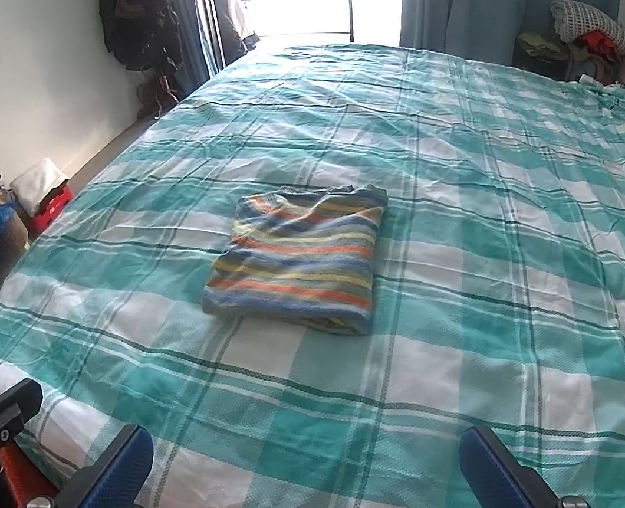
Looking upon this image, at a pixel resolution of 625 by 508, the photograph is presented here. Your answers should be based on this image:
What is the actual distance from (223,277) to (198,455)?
0.677 feet

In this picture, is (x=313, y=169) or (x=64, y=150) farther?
(x=64, y=150)

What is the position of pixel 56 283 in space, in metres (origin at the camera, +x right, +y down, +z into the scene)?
(-0.420, 0.029, 0.492)

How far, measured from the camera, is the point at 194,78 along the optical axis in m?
2.366

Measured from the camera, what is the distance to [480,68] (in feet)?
4.148

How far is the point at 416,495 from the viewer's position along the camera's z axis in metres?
0.247

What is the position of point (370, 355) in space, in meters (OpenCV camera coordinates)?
(0.059, 0.101, 0.352)

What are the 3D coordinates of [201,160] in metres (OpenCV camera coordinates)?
(-0.218, -0.193, 0.691)

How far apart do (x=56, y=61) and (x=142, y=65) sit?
0.632 meters

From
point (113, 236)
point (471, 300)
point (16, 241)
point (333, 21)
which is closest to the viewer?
point (471, 300)

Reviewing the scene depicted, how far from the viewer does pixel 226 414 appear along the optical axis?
31.1 centimetres

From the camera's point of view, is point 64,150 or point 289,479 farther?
point 64,150

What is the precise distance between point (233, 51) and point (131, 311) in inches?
113.32

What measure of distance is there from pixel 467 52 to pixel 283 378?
7.443ft

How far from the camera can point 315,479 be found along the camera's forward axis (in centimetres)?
26.5

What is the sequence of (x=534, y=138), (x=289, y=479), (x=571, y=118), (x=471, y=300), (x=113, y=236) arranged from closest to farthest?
(x=289, y=479) → (x=471, y=300) → (x=113, y=236) → (x=534, y=138) → (x=571, y=118)

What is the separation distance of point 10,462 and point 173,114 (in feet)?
3.037

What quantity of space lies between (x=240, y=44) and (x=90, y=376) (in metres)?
3.006

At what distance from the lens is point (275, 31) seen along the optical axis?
2.836 m

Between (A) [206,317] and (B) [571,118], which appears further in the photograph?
(B) [571,118]

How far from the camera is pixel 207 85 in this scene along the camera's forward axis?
111.7 cm

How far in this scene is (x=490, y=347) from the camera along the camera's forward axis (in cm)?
35.8

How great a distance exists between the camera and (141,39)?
1.876m
